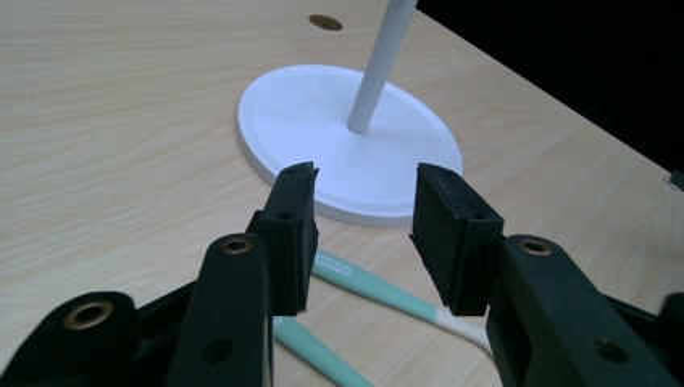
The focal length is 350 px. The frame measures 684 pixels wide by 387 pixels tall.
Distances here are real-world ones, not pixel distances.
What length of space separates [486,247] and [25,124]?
0.300 m

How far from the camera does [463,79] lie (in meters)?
0.491

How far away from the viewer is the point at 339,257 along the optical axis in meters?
0.235

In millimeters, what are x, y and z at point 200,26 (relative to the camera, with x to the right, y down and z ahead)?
(-158, -188, 391)

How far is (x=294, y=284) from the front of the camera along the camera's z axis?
0.269 ft

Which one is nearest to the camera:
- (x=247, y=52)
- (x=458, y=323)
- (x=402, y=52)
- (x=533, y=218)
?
(x=458, y=323)

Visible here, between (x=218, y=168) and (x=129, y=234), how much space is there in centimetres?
7.6

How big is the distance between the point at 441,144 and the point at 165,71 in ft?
0.875

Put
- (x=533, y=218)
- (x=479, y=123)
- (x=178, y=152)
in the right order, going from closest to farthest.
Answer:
1. (x=178, y=152)
2. (x=533, y=218)
3. (x=479, y=123)

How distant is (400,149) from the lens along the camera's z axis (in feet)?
1.045

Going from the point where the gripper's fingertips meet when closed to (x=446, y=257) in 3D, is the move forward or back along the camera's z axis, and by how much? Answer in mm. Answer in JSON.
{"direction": "back", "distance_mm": 25}

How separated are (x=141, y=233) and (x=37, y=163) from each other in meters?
0.085

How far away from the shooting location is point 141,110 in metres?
0.276

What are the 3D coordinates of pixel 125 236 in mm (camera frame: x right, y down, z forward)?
(-127, 25, 204)

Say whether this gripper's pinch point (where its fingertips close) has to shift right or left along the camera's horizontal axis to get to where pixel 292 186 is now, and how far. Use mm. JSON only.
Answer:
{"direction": "left", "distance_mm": 23}

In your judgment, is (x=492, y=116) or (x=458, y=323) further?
(x=492, y=116)

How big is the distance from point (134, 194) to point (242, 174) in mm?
71

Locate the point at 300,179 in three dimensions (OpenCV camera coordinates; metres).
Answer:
(-0.012, -0.004, 0.099)

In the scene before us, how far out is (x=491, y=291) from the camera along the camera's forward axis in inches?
3.18

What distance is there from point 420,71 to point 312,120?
227 millimetres

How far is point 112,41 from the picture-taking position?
1.074 ft

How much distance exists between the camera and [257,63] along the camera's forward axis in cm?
37.0

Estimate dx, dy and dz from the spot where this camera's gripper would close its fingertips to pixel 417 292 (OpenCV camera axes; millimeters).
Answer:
(40, 64, 121)

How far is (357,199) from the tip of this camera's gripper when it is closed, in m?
0.148

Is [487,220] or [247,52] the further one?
[247,52]

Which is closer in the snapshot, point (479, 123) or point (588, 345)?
point (588, 345)

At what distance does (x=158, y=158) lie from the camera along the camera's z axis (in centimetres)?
24.9
